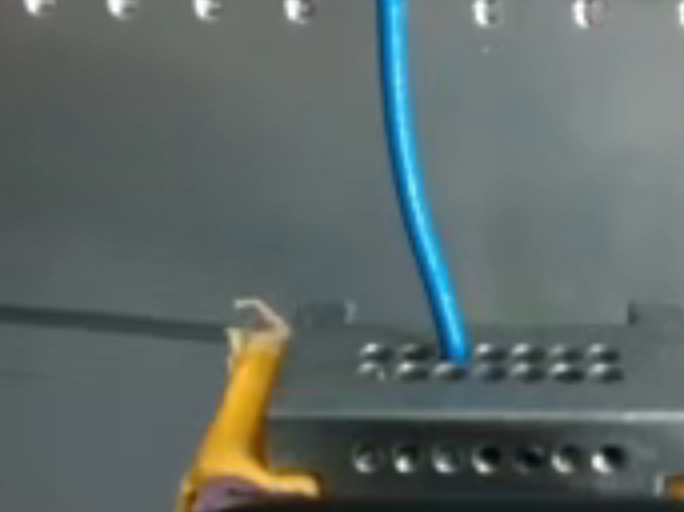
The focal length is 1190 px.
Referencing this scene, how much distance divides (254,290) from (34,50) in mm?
71

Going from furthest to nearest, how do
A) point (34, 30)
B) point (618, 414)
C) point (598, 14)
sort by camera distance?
point (34, 30) → point (598, 14) → point (618, 414)

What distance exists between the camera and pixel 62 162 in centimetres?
27.7

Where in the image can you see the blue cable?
[402, 114]

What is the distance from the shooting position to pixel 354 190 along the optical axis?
0.829 ft

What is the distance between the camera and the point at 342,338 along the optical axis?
0.407 ft

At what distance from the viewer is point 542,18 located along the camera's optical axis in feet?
0.761

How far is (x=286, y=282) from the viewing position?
26.2 cm

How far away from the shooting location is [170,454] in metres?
0.281

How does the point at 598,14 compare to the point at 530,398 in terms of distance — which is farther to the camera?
the point at 598,14

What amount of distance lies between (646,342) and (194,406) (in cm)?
17.2

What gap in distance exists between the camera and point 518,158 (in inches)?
9.39

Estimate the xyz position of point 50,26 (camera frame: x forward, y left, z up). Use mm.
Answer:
(272, 62, 49)

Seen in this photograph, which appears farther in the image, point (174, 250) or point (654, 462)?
point (174, 250)

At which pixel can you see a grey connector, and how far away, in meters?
[482, 386], 0.113 meters

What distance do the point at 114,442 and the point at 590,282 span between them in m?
0.120

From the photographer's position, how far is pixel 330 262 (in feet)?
0.845

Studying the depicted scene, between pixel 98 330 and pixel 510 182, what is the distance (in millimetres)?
103

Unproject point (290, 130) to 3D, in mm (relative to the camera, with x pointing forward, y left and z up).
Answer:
(256, 11, 26)
